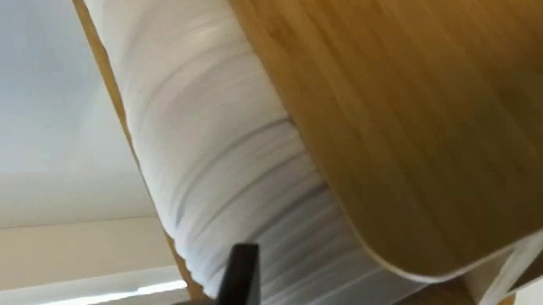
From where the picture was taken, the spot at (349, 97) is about 179mm away.
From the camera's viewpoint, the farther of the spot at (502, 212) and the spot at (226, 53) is the spot at (226, 53).
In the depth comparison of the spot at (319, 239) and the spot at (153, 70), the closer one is the spot at (319, 239).
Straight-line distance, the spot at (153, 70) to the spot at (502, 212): 130mm.
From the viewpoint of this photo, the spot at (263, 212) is 173mm away.
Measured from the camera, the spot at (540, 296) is 1152mm away.
